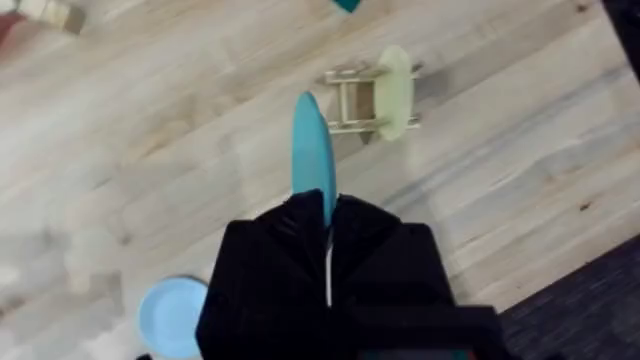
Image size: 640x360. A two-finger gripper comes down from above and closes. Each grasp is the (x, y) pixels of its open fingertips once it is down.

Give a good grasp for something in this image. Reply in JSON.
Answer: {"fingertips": [[347, 46], [414, 77]]}

